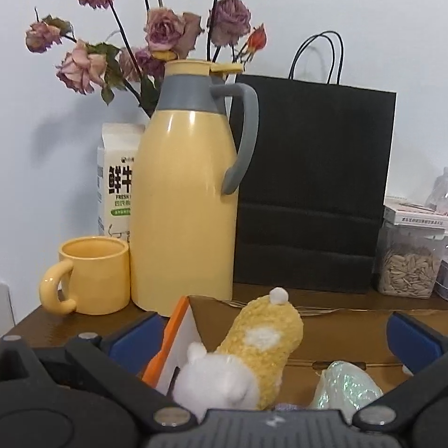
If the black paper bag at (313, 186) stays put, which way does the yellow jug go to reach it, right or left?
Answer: right
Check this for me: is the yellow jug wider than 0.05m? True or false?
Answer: true
